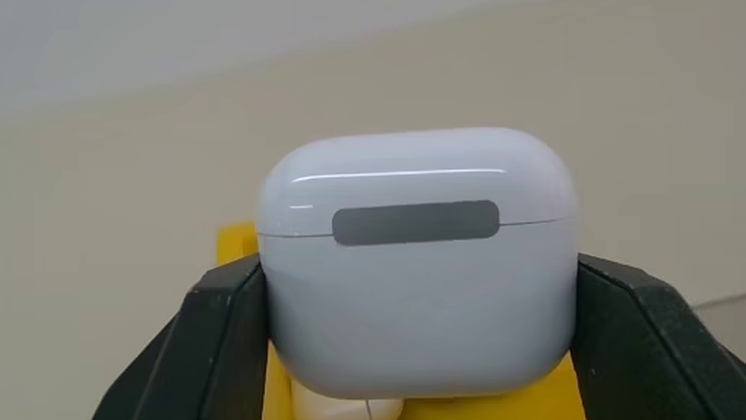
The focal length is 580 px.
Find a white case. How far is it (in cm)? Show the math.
Location: (420, 250)
Endpoints: (263, 267), (574, 259)
Size in the image = √((574 - 263)² + (267 - 259)²) = 311 px
Real size ≈ 4.7 cm
Distance from the camera = focal length · real size / size in the image = 580 · 4.7 / 311 = 8.8 cm
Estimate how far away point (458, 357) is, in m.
0.086
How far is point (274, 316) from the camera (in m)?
0.093
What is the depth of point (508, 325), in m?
0.085
